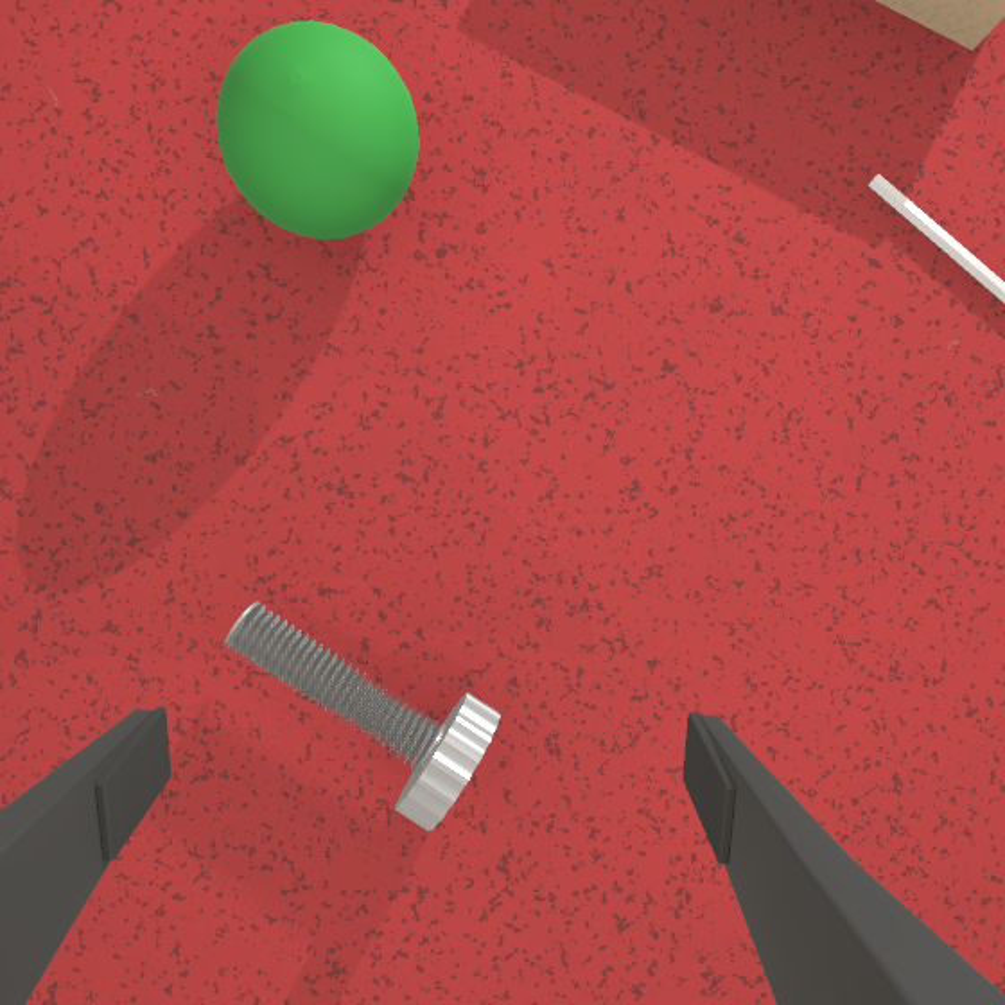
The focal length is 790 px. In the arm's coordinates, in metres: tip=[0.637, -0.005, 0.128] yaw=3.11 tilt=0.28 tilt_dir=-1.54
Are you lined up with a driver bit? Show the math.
Driver bit: pixel (939, 235)
Where the gripper would land: (442, 701)
Gap right in the picture: about 0.117 m
Gap up in the picture: about 0.115 m
Picture right, in the arm's axes = (cos(yaw), sin(yaw)) = (cos(3.11), sin(3.11)) = (-1.000, 0.032)
Picture up, in the arm's axes = (-sin(yaw), cos(yaw)) = (-0.032, -1.000)
Move = gap right * picture right + gap up * picture up = 0.117 * (-1.000, 0.032) + 0.115 * (-0.032, -1.000) = (-0.121, -0.111) m
Target = tip + move = (0.637, -0.005) + (-0.121, -0.111) = (0.516, -0.116) m
Length of the move = sqrt((-0.121)^2 + (-0.111)^2) = 0.164 m
Lined up (within 0.02 m)? 0.164 >= 0.02, so no
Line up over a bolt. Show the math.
Bolt: pixel (374, 713)
Where the gripper would land: (442, 701)
Gap right in the picture: about -0.014 m
Gap up in the picture: about 0.001 m
Picture right, in the arm's axes = (cos(yaw), sin(yaw)) = (cos(3.11), sin(3.11)) = (-1.000, 0.032)
Picture up, in the arm's axes = (-sin(yaw), cos(yaw)) = (-0.032, -1.000)
Move = gap right * picture right + gap up * picture up = -0.014 * (-1.000, 0.032) + 0.001 * (-0.032, -1.000) = (0.014, -0.001) m
Target = tip + move = (0.637, -0.005) + (0.014, -0.001) = (0.651, -0.006) m
Length of the move = sqrt(0.014^2 + (-0.001)^2) = 0.014 m
Lined up before the move (within 0.02 m)? 0.014 < 0.02, so yes
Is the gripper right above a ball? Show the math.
Ball: pixel (316, 130)
Where the gripper would land: (442, 701)
Gap right in the picture: about -0.025 m
Gap up in the picture: about 0.117 m
Picture right, in the arm's axes = (cos(yaw), sin(yaw)) = (cos(3.11), sin(3.11)) = (-1.000, 0.032)
Picture up, in the arm's axes = (-sin(yaw), cos(yaw)) = (-0.032, -1.000)
Move = gap right * picture right + gap up * picture up = -0.025 * (-1.000, 0.032) + 0.117 * (-0.032, -1.000) = (0.021, -0.118) m
Target = tip + move = (0.637, -0.005) + (0.021, -0.118) = (0.658, -0.123) m
Length of the move = sqrt(0.021^2 + (-0.118)^2) = 0.120 m
Lined up (within 0.02 m)? 0.120 >= 0.02, so no
